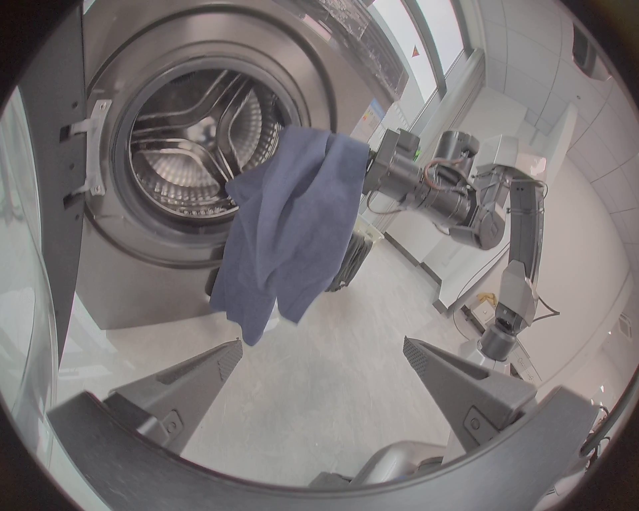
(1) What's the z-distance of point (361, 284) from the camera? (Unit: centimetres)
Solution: 113.4 centimetres.
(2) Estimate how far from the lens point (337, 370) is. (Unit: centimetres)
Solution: 56.4 centimetres.
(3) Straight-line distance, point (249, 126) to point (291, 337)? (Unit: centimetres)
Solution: 72.0 centimetres.
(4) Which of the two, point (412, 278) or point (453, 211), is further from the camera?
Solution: Point (412, 278).
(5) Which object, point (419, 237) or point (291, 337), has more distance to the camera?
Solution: Point (419, 237).
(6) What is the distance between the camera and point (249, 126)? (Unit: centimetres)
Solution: 43.0 centimetres.
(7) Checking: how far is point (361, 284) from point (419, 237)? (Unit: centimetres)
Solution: 157.2 centimetres.
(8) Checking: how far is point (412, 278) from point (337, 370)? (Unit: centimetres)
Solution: 161.7 centimetres.
